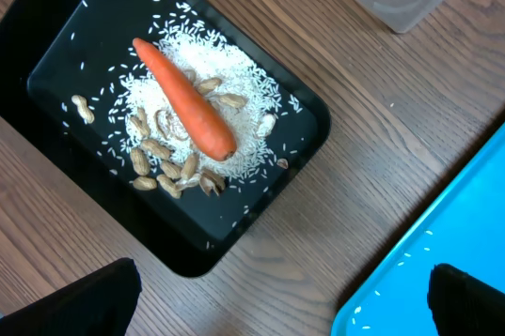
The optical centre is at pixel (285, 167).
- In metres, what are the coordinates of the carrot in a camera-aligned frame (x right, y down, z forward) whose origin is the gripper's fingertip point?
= (-0.078, -0.090, 0.148)
